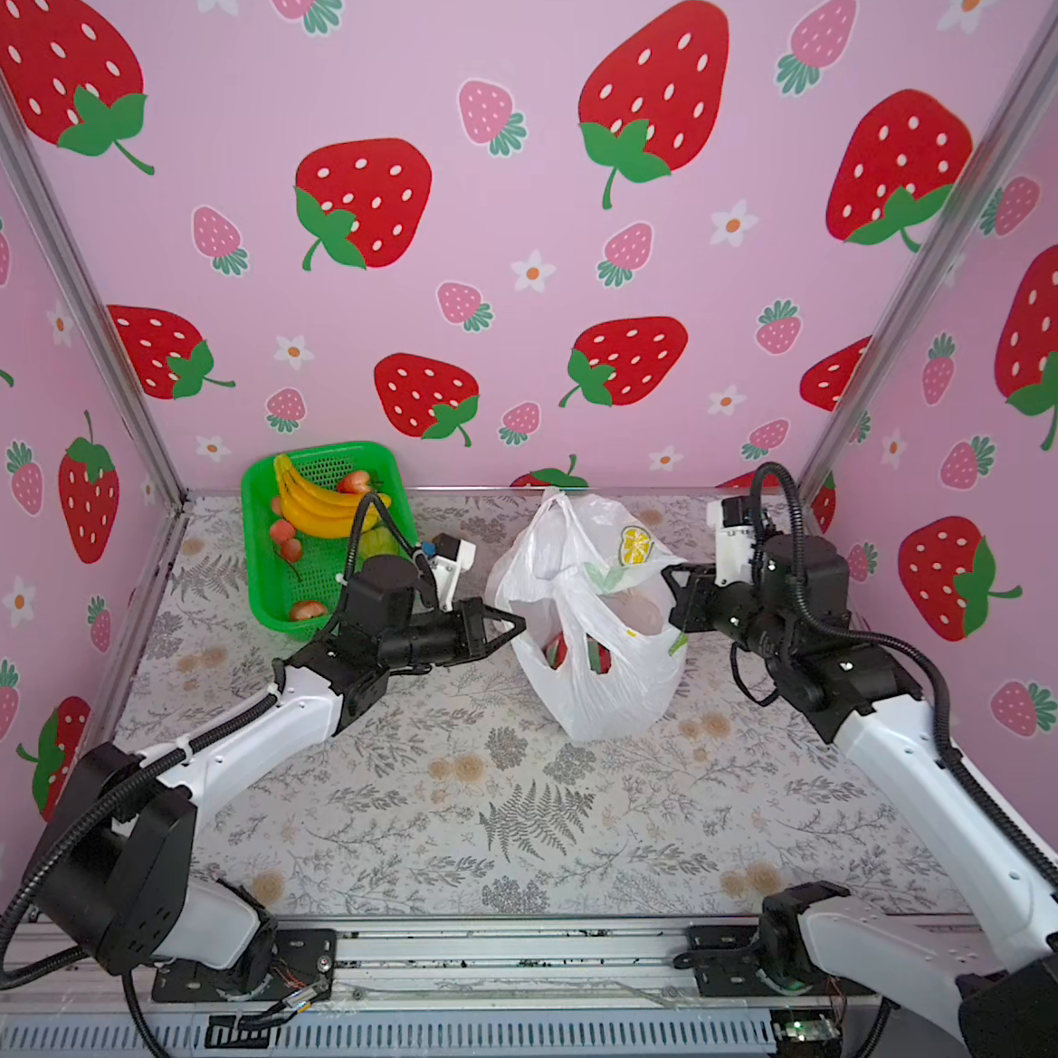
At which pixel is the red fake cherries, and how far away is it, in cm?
(282, 532), 113.3 cm
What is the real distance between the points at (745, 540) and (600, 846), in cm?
43.6
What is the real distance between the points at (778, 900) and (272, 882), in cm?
57.7
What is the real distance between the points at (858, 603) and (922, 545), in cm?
19.6
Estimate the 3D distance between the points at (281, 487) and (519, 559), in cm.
53.4
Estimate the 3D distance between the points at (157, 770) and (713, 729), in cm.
75.9
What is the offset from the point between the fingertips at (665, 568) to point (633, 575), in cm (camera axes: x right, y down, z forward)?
-3.5, 0.8, 0.9
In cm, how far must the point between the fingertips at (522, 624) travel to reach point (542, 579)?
6.2
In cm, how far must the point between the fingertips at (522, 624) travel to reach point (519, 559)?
7.7
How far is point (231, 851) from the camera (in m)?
0.840
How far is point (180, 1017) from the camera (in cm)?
72.6
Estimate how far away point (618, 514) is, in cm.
83.8
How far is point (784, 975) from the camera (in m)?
0.679
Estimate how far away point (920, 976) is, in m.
0.511
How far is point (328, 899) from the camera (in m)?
0.805
